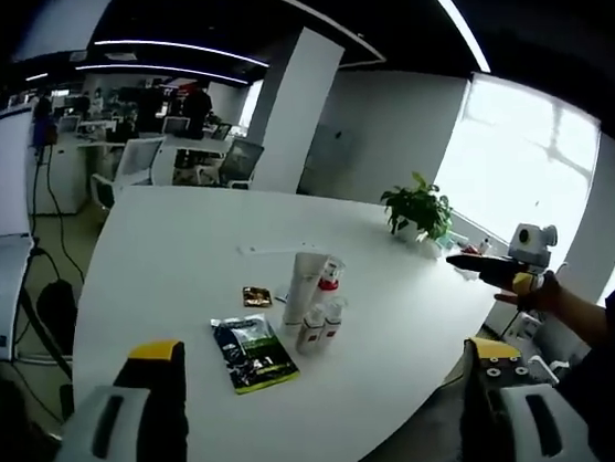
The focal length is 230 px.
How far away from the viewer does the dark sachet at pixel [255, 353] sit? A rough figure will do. 36cm
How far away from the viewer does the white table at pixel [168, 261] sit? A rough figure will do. 51cm
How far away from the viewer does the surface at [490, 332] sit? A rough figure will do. 174cm
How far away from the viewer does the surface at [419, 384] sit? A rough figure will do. 36cm
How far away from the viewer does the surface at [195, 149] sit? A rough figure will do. 210cm
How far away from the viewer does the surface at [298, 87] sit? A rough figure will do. 260cm
